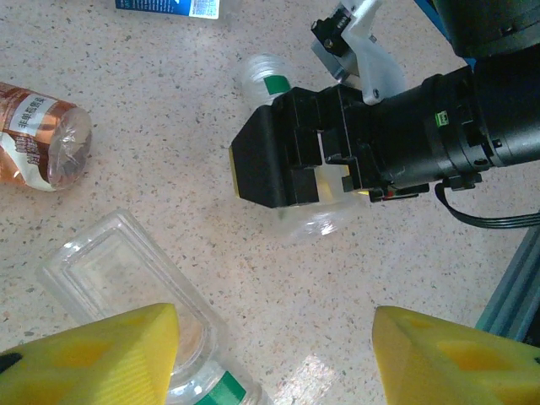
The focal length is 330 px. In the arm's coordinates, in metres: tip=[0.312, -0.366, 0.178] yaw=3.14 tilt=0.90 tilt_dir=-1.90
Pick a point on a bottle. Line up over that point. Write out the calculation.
Bottle: pixel (45, 134)
Going straight down, the gripper lands at: (204, 324)
Offset right in the image ≈ -0.098 m
Offset up in the image ≈ 0.098 m
Image right, in the arm's axes = (cos(yaw), sin(yaw)) = (cos(3.14), sin(3.14)) = (-1.000, 0.002)
Image up, in the arm's axes = (-sin(yaw), cos(yaw)) = (-0.002, -1.000)
Move = offset right × image right + offset up × image up = -0.098 × (-1.000, 0.002) + 0.098 × (-0.002, -1.000) = (0.098, -0.098) m
New position = tip + move = (0.312, -0.366) + (0.098, -0.098) = (0.410, -0.464) m
Distance to move = √(0.098² + (-0.098)²) = 0.139 m
Lined up before the move (within 0.02 m)? 0.139 ≥ 0.02, so no
